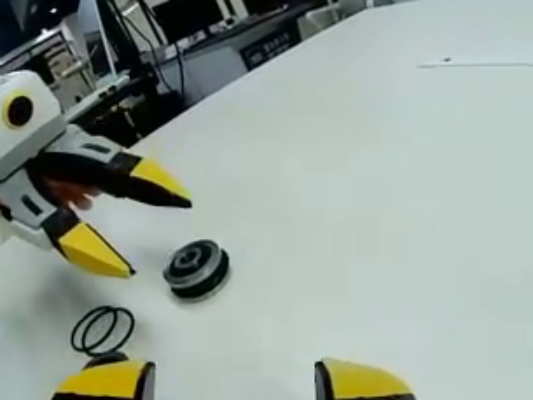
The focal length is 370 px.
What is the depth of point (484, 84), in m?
0.296
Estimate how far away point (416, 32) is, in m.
0.557
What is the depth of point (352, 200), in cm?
25.0
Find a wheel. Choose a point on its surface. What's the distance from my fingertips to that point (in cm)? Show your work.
Where the fingertips would meet: at (234, 359), depth ≈ 12.5 cm
Wheel: at (194, 268), depth ≈ 23.0 cm
Forward = object depth - fingertip depth = 23.0 - 12.5 = 10.5 cm
Right of the fingertips ≈ -2.2 cm
Down from the fingertips ≈ -1.3 cm
Distance = sqrt(forward^2 + right^2 + down^2) = sqrt(10.5^2 + (-2.2)^2 + (-1.3)^2) = 10.8 cm
